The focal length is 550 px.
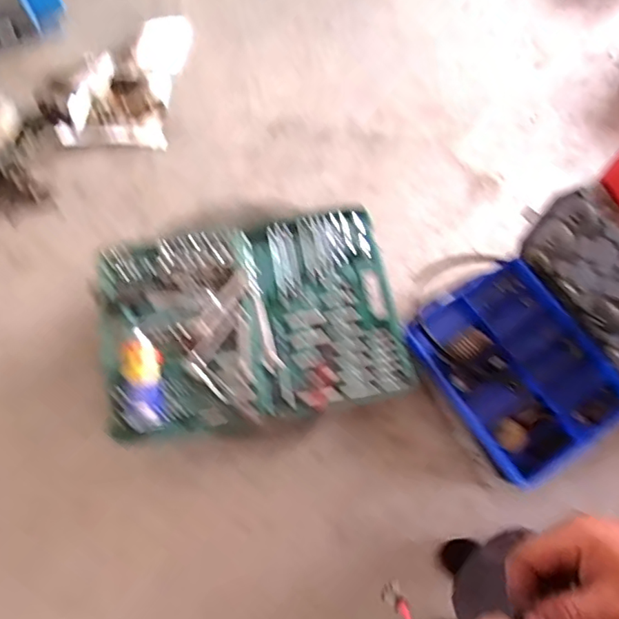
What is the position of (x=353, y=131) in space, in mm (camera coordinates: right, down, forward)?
(133, -532, 1637)

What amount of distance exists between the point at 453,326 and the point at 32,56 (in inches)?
61.18

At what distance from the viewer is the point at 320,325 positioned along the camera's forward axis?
1.21m

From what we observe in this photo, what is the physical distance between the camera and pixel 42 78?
1.72 metres

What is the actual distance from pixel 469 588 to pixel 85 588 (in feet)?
2.78

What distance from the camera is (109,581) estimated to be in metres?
1.21

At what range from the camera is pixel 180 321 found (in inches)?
47.24

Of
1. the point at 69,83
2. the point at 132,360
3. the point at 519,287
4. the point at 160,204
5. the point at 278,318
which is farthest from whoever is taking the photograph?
the point at 69,83

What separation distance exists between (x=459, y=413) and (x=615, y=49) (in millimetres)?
1360

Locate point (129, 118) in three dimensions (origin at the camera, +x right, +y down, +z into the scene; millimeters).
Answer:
(-542, -573, 1650)

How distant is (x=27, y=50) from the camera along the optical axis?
1747 millimetres

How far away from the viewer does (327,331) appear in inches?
47.37

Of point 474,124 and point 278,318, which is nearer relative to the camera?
point 278,318

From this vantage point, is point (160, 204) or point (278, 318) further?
point (160, 204)

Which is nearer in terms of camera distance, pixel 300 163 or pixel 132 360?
pixel 132 360

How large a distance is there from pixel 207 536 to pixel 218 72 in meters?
1.31

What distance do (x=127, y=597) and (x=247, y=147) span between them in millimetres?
1284

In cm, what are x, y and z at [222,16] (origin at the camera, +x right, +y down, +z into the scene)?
(-30.3, -102.6, 191.9)

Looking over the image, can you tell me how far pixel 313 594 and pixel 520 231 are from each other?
104.8 centimetres

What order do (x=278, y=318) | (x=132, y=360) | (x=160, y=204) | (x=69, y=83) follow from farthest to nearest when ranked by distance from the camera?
(x=69, y=83) → (x=160, y=204) → (x=278, y=318) → (x=132, y=360)

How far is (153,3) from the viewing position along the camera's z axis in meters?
1.88

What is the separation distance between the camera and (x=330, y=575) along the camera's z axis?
1.24 metres

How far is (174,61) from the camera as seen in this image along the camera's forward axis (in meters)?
1.75
